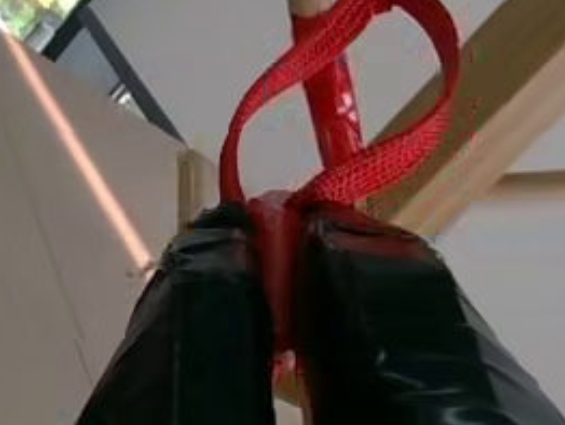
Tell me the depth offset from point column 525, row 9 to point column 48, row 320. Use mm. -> 219mm
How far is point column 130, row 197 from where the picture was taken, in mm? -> 629mm
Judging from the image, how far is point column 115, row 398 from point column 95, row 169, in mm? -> 573mm
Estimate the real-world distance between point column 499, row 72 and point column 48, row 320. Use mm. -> 286mm
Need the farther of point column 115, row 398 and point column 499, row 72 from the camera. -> point column 499, row 72
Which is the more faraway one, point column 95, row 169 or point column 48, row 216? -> point column 95, row 169
